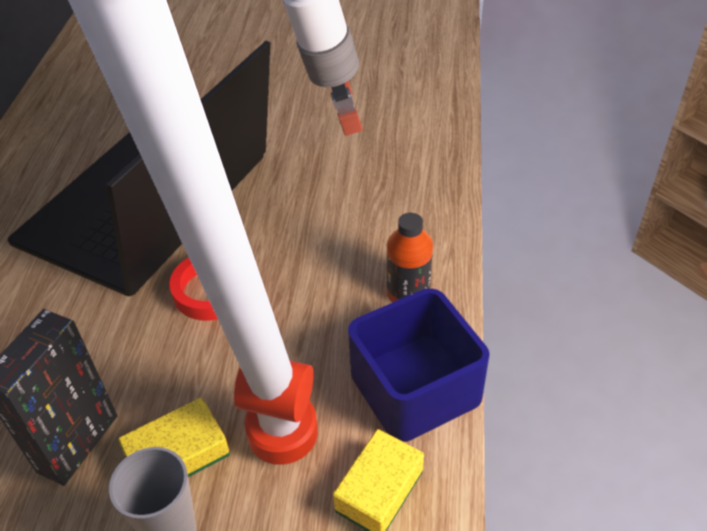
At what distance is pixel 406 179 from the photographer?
1.187m

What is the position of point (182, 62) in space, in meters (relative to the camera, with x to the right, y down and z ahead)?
(-0.097, -0.115, 0.442)

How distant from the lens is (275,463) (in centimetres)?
85.9

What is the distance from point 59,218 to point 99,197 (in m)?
0.064

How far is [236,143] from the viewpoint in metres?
1.117

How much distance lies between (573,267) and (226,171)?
4.733 ft

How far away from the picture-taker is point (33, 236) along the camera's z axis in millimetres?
1108

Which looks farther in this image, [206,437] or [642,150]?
[642,150]

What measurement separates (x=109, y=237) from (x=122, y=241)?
166 millimetres

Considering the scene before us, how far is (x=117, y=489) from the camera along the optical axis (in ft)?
2.441

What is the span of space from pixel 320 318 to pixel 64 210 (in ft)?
1.413

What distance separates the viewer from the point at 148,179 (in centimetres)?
93.7

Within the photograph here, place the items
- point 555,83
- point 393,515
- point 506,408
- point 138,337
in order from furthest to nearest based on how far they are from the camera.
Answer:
point 555,83, point 506,408, point 138,337, point 393,515

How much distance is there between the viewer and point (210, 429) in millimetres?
858

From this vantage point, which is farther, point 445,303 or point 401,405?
point 445,303

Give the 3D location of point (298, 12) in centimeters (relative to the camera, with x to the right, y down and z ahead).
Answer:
(-5.4, -24.4, 75.7)

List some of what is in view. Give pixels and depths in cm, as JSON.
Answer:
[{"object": "sponge", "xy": [182, 436], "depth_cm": 85.2}, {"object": "cup", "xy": [153, 491], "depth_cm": 79.8}]

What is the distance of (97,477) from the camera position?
861 millimetres
